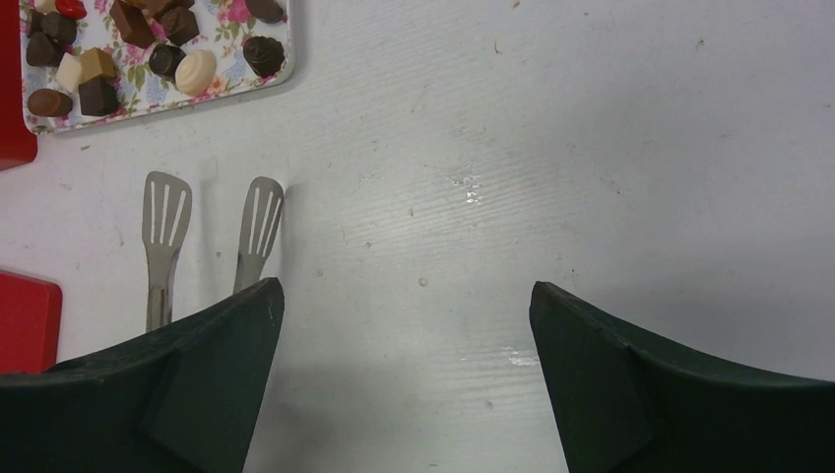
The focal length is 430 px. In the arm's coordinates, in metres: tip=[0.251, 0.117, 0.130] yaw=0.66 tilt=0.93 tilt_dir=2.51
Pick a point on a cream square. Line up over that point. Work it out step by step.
Cream square: pixel (68, 76)
Where the gripper would land: (477, 266)
Gap right in the picture: about -0.357 m
Gap up in the picture: about 0.157 m
Picture right, in the arm's axes = (cos(yaw), sin(yaw)) = (cos(0.66), sin(0.66)) = (0.790, 0.613)
Picture up, in the arm's axes = (-sin(yaw), cos(yaw)) = (-0.613, 0.790)
Move = gap right * picture right + gap up * picture up = -0.357 * (0.790, 0.613) + 0.157 * (-0.613, 0.790) = (-0.378, -0.095) m
Target = tip + move = (0.251, 0.117) + (-0.378, -0.095) = (-0.127, 0.022) m
Distance to move = sqrt((-0.378)^2 + (-0.095)^2) = 0.390 m
Lined up to begin with (within 0.02 m)? 0.390 >= 0.02, so no
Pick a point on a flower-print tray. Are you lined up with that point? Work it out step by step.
Flower-print tray: pixel (149, 94)
Where the gripper would land: (477, 266)
Gap right in the picture: about -0.282 m
Gap up in the picture: about 0.139 m
Picture right, in the arm's axes = (cos(yaw), sin(yaw)) = (cos(0.66), sin(0.66)) = (0.790, 0.613)
Picture up, in the arm's axes = (-sin(yaw), cos(yaw)) = (-0.613, 0.790)
Move = gap right * picture right + gap up * picture up = -0.282 * (0.790, 0.613) + 0.139 * (-0.613, 0.790) = (-0.308, -0.063) m
Target = tip + move = (0.251, 0.117) + (-0.308, -0.063) = (-0.057, 0.054) m
Distance to move = sqrt((-0.308)^2 + (-0.063)^2) = 0.314 m
Lined up (within 0.02 m)? 0.314 >= 0.02, so no
